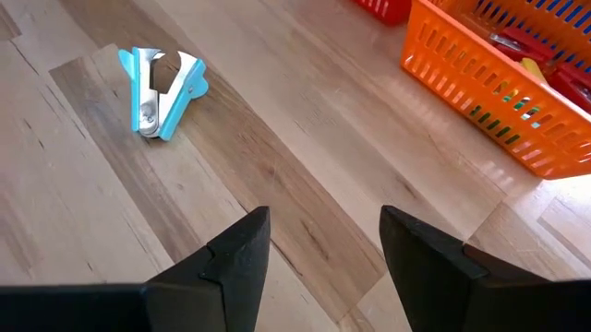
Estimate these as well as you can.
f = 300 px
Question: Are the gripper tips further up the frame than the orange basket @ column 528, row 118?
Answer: No.

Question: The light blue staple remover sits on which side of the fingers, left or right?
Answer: Left.

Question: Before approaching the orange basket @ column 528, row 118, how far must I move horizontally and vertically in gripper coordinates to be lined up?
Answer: Right 118 millimeters / up 22 millimeters.

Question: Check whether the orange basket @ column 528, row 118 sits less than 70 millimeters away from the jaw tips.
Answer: No.

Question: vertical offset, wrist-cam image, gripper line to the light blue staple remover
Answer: Up 27 millimeters.

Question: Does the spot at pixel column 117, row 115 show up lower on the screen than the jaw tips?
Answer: No.

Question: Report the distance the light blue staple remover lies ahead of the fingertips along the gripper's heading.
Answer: 80 millimeters.

